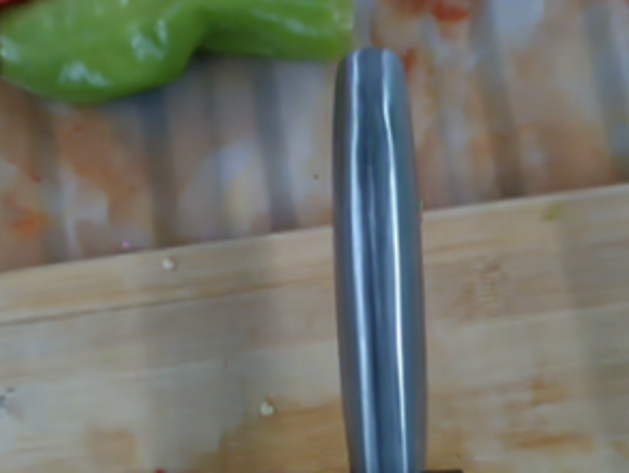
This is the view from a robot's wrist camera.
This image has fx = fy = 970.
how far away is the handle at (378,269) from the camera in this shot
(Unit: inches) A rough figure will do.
6 inches

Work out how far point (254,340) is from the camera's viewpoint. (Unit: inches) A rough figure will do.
12 inches

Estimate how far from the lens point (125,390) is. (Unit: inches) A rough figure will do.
12 inches

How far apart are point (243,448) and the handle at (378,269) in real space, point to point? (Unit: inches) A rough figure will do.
6 inches

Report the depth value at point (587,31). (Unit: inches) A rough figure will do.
13 inches

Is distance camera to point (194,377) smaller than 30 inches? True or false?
true

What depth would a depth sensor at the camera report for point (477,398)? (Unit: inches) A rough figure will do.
12 inches

